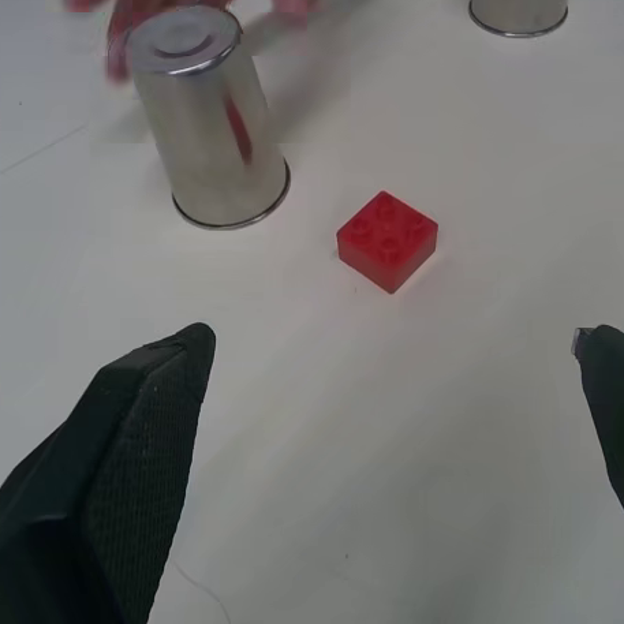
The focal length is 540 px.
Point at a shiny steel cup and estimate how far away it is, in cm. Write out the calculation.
Position in the image: (194, 77)
Endpoints: (172, 12), (245, 225)
Size in the image = √((245 − 172)² + (225 − 12)²) = 225 px
Actual size ≈ 9.5 cm
Distance from the camera = focal length × actual size / size in the image = 540 × 9.5 / 225 = 22.8 cm
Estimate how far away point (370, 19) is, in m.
0.335
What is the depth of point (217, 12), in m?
0.220
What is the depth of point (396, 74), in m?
0.308
